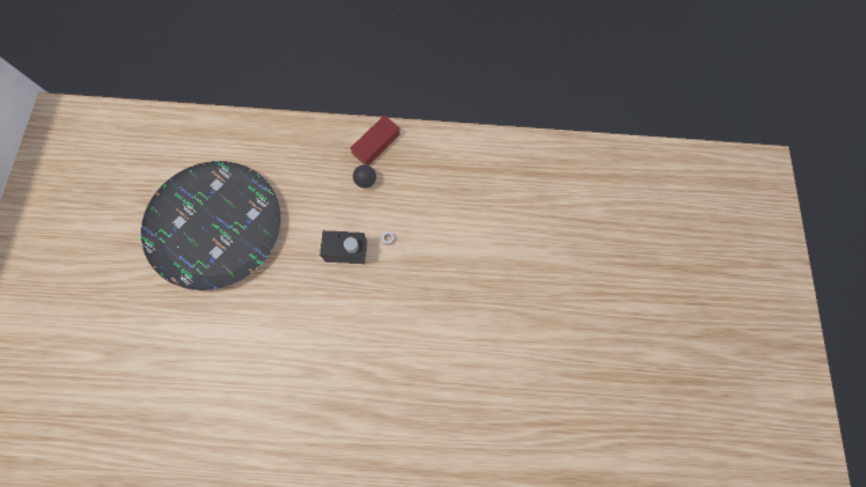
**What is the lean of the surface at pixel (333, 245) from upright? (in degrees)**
89°

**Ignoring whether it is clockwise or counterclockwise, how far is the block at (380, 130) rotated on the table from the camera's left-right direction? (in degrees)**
49°

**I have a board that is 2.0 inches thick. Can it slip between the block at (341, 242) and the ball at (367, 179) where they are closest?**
yes

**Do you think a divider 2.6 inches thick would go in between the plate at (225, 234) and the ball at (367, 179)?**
yes

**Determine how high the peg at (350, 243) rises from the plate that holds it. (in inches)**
0.7 inches

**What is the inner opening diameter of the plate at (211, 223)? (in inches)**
8.6 inches

